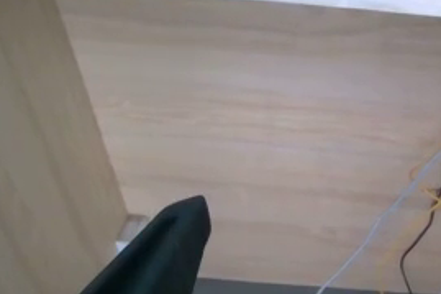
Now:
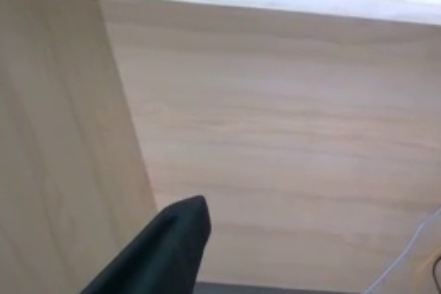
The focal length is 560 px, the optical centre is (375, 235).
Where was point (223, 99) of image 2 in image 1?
[182, 91]
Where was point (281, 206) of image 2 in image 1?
[246, 199]
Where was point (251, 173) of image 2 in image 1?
[214, 166]
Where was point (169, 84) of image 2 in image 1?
[128, 76]
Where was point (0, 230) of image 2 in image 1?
out of view
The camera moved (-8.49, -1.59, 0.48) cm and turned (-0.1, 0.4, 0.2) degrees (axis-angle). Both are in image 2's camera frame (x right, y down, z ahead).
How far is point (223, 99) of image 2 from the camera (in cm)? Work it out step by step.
Match in image 1: (182, 91)
Lens distortion: small
Corrected for the turn = (182, 91) rotated by (0.1, -0.4, -0.2) degrees = (177, 90)
Parallax in x = 177 − 223 = -46 px
Pixels from centre = 177 − 375 = -198 px
Depth = (focal length × move right − pixels from centre × move ahead) ÷ parallax = (560 × (-8.49) − (-198) × 0.48) ÷ (-46) = (-4754.4 − (-95.04)) ÷ (-46) = -4659.36 ÷ (-46) = 101.3 cm
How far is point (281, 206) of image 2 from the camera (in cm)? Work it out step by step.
Match in image 1: (246, 199)
Lens distortion: small
Corrected for the turn = (246, 199) rotated by (0.1, -0.4, -0.2) degrees = (242, 198)
Parallax in x = 242 − 281 = -39 px
Pixels from centre = 242 − 375 = -133 px
Depth = (focal length × move right − pixels from centre × move ahead) ÷ parallax = (560 × (-8.49) − (-133) × 0.48) ÷ (-39) = (-4754.4 − (-63.84)) ÷ (-39) = -4690.56 ÷ (-39) = 120.3 cm
